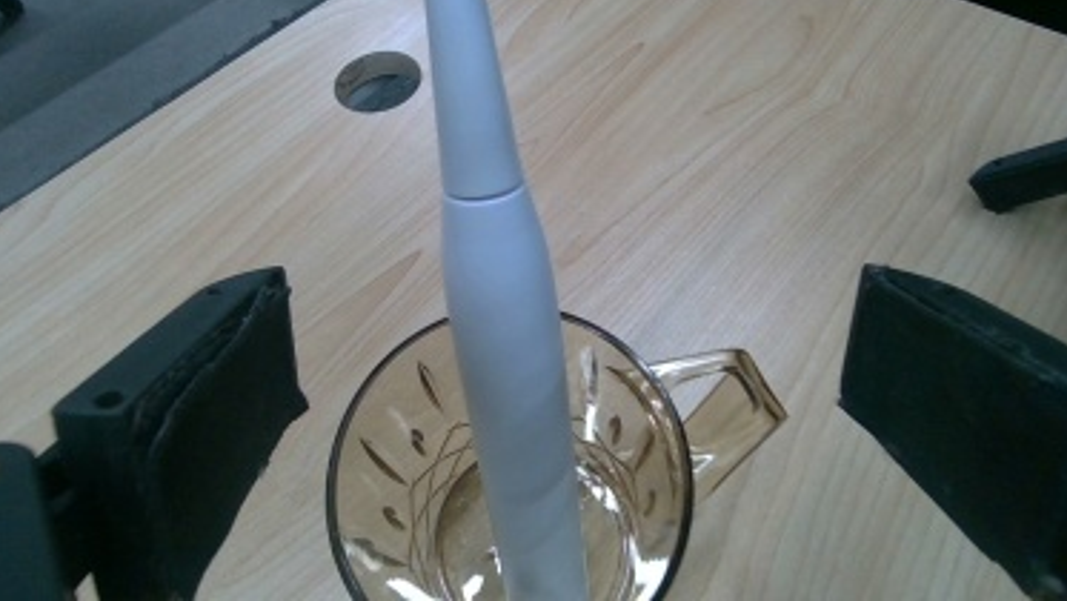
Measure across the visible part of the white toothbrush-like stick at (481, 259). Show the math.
True span ≈ 2.0 cm
Opposite edges: (443, 266), (545, 249)
Apparent span = √((545 − 443)² + (266 − 249)²) = 103 px
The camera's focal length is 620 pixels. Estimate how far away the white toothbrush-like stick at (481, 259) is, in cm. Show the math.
Depth = focal length × true span / apparent span = 620 × 2.0 / 103 = 12.0 cm
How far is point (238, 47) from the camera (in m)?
1.316
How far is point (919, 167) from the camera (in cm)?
28.4
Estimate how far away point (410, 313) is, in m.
0.266
